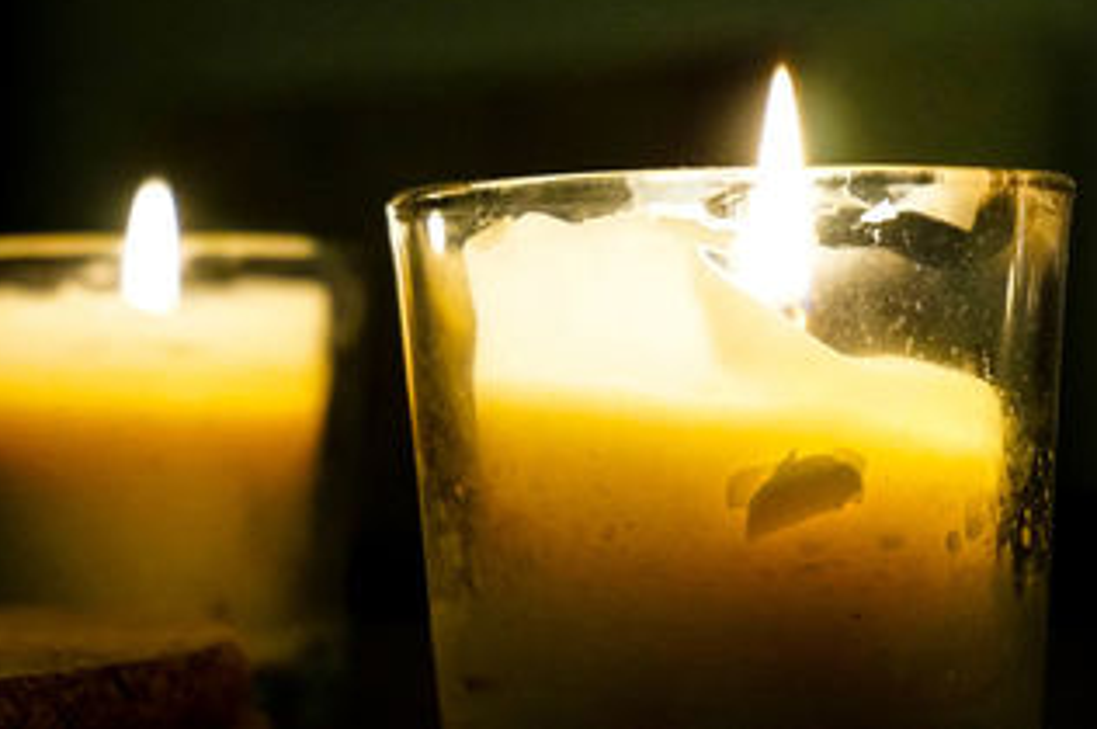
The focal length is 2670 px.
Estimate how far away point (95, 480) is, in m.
0.349
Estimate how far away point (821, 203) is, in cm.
24.7
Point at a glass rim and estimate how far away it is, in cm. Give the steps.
Position in the image: (727, 178)
Edge pixels: (387, 206), (1074, 178)
Apparent size = √((1074 − 387)² + (206 − 178)²) = 688 px
Real size ≈ 6.8 cm
Depth = focal length × real size ÷ apparent size = 2670 × 6.8 ÷ 688 = 26.4 cm
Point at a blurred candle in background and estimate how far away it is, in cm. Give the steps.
Position in the image: (140, 425)
Edge pixels: (144, 185), (175, 619)
Apparent size = √((175 − 144)² + (619 − 185)²) = 435 px
Real size ≈ 5.8 cm
Depth = focal length × real size ÷ apparent size = 2670 × 5.8 ÷ 435 = 35.6 cm
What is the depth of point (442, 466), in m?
0.263
